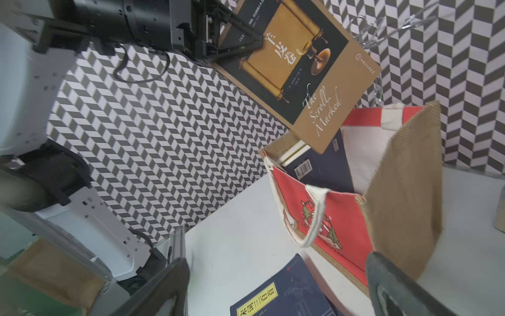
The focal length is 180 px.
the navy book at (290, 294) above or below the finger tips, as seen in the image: below
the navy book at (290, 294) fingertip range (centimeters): 31.2
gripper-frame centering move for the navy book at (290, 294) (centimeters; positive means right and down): 5.0, 27.5
